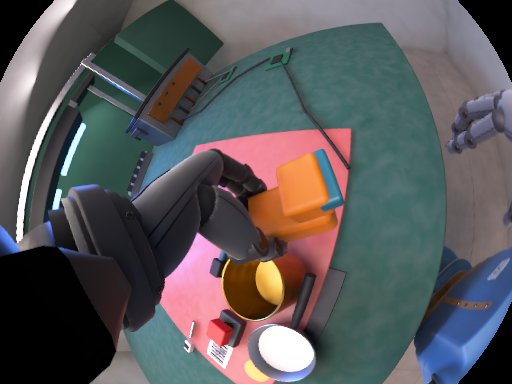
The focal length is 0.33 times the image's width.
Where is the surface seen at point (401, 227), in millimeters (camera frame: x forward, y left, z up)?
(239, -288, -70)

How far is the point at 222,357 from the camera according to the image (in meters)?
0.331

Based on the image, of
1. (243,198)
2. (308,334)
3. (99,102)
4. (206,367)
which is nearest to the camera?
(243,198)

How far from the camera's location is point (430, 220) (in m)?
0.200

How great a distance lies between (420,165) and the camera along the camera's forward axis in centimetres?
23.8

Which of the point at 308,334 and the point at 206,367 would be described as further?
the point at 206,367

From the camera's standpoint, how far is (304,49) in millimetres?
606

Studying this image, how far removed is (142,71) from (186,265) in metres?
2.950

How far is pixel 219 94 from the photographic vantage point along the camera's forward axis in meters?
0.916

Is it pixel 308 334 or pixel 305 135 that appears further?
pixel 305 135

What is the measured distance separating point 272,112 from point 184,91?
90.6 cm

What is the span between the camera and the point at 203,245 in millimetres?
532

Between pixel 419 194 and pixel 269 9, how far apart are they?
243.8 cm

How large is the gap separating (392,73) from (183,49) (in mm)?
2134

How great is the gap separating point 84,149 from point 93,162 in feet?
0.790

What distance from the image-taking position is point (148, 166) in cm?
133.5

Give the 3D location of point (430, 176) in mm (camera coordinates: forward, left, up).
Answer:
(218, -374, 33)

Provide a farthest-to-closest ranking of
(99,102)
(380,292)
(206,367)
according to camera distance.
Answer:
(99,102) → (206,367) → (380,292)

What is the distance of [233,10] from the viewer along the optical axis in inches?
48.80

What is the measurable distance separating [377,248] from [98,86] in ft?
10.314

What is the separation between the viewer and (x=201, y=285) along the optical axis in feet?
1.571

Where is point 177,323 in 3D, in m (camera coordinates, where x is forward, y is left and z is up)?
(0.487, 0.323, -0.542)
